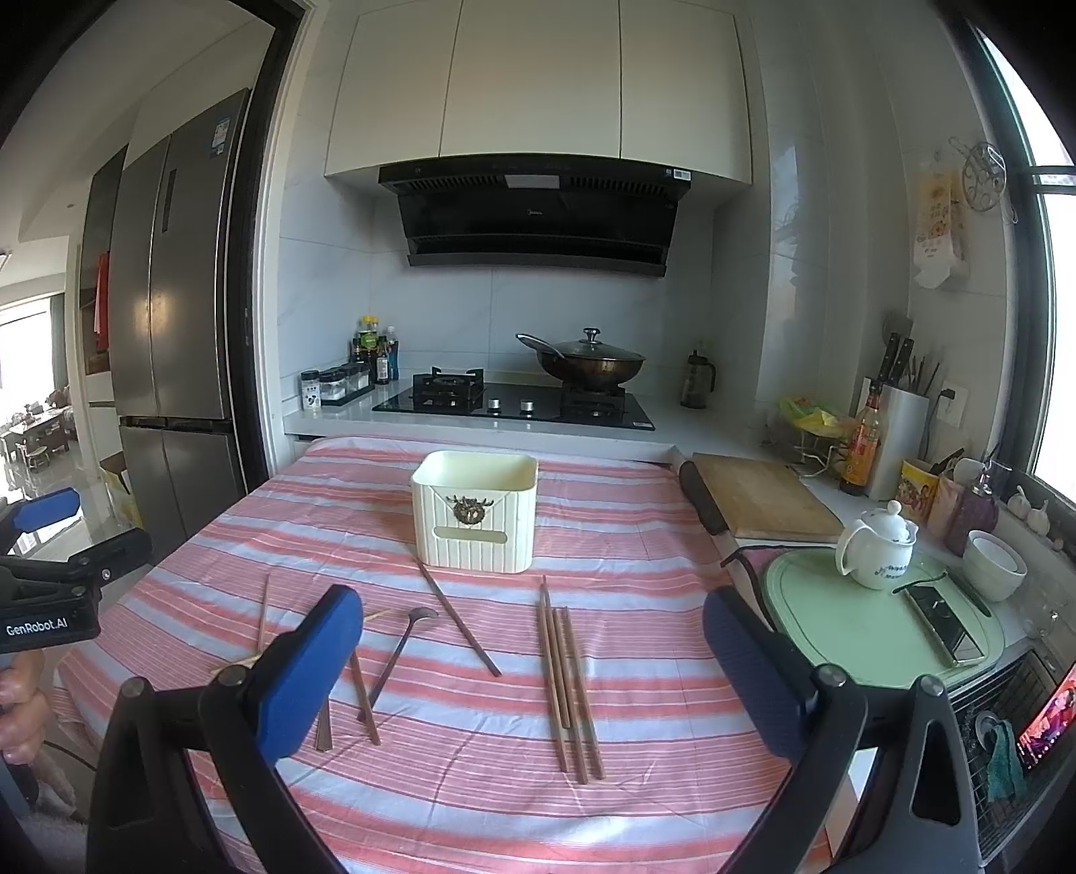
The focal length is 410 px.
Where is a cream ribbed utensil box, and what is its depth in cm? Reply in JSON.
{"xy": [472, 502], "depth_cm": 50.9}
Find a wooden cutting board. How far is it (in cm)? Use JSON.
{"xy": [764, 502], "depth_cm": 60.7}
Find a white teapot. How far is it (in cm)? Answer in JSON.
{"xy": [879, 541], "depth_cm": 35.8}
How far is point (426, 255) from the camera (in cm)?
127.1
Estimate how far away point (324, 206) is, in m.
0.978
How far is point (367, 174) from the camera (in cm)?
97.8
